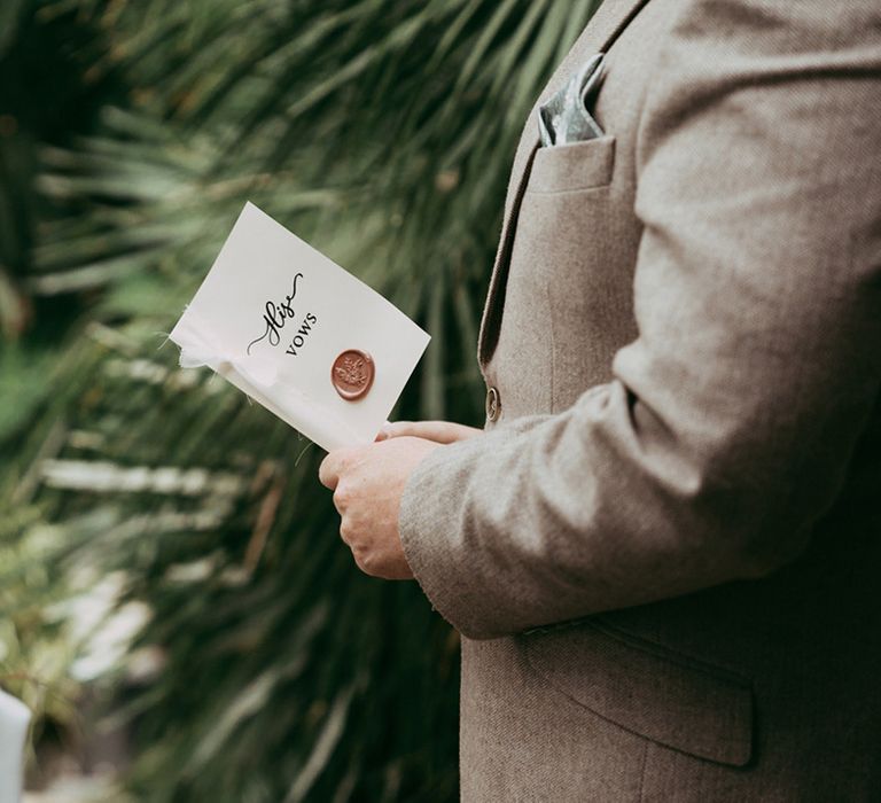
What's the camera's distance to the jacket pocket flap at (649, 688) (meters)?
1.000

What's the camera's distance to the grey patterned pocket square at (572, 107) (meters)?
0.998

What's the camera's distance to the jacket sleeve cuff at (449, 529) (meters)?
0.987

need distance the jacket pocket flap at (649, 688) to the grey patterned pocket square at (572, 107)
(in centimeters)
37.0

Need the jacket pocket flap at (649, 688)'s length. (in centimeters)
15.7

